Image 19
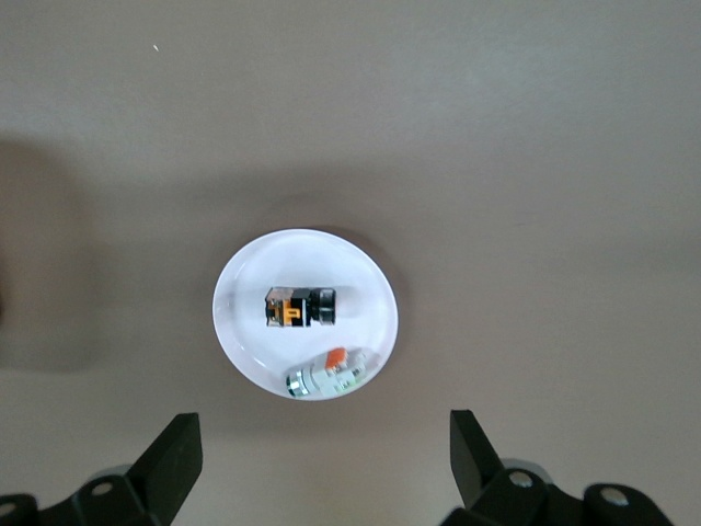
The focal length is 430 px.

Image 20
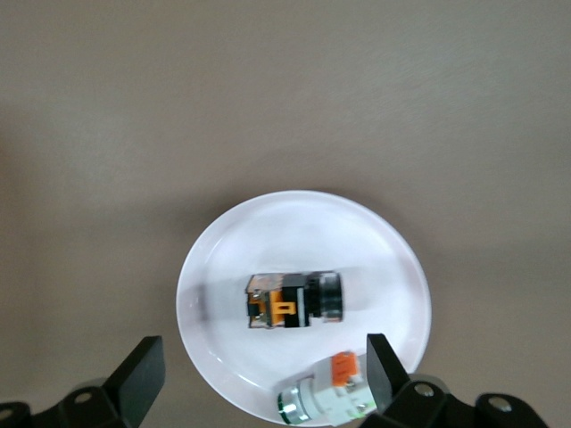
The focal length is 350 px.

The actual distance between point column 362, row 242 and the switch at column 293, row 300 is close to 6.6 centimetres.
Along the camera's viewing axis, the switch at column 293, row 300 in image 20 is 23.0 centimetres out.
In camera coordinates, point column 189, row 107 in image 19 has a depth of 38.6 centimetres.
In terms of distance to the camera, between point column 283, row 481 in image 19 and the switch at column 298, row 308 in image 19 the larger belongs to point column 283, row 481 in image 19.
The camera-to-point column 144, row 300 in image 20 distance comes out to 28.5 centimetres.
